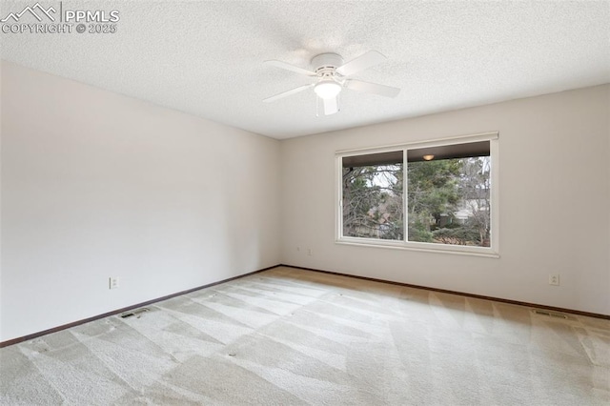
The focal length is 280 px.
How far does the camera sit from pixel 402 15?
1.79m

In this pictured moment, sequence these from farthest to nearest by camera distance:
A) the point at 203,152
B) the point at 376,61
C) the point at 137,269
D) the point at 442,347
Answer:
1. the point at 203,152
2. the point at 137,269
3. the point at 442,347
4. the point at 376,61

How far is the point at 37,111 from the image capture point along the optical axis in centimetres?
252

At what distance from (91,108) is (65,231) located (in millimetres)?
1250

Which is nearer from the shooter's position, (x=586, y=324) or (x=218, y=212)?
(x=586, y=324)

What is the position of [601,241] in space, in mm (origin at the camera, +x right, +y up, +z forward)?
(3018, -392, 2861)

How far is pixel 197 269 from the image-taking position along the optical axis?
12.7ft

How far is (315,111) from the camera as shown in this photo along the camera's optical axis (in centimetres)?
369

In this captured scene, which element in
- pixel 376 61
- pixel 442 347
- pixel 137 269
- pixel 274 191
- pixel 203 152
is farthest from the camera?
pixel 274 191

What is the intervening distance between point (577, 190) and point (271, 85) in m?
3.38

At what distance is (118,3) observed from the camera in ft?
5.53

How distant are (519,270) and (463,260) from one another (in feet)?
1.88

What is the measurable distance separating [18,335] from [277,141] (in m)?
4.18

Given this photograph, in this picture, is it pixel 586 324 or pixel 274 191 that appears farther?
pixel 274 191

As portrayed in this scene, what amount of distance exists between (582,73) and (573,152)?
814mm

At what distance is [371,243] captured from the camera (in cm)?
432

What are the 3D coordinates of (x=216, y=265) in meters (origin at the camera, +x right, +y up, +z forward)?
(-1.29, -0.92, 4.13)

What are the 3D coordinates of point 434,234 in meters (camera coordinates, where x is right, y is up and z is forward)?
(1.78, -0.44, 3.88)

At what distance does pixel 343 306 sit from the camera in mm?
3250

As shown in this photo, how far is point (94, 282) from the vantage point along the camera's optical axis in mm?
2854

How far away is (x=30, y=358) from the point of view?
84.0 inches

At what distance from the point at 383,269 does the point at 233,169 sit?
9.06 feet
